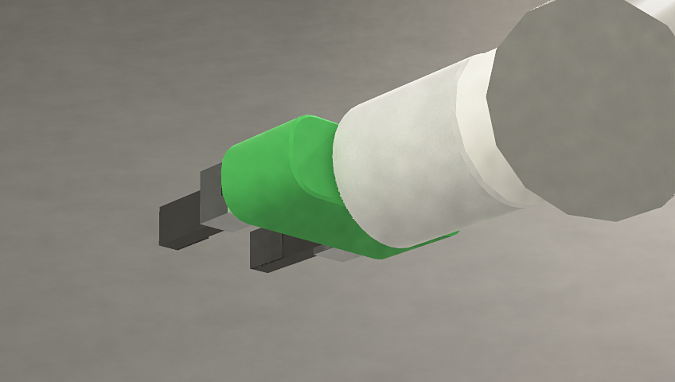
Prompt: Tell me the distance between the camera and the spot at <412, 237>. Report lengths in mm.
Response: approx. 791 mm

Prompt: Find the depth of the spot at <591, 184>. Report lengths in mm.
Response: approx. 686 mm

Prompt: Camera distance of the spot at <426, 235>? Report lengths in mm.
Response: approx. 789 mm

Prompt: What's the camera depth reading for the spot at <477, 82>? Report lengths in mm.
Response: approx. 736 mm

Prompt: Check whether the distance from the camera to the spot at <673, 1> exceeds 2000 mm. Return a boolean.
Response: false

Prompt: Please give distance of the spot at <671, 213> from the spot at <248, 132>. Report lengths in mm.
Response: approx. 526 mm

